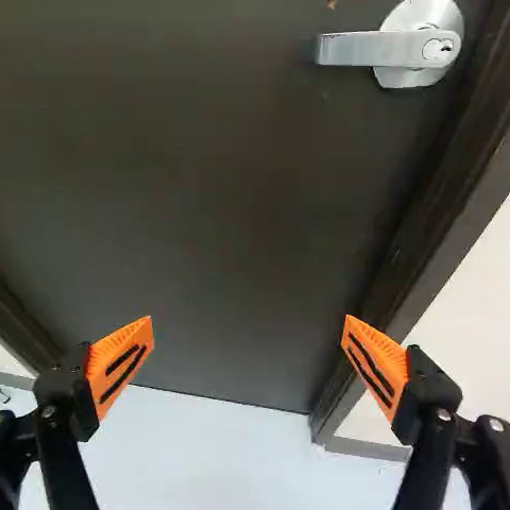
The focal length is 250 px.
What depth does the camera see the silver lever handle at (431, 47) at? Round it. The distance between the lens and the silver lever handle at (431, 47) is 23 centimeters.
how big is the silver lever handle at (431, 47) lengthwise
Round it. A ruler laid along the silver lever handle at (431, 47) would read about 13 centimeters.
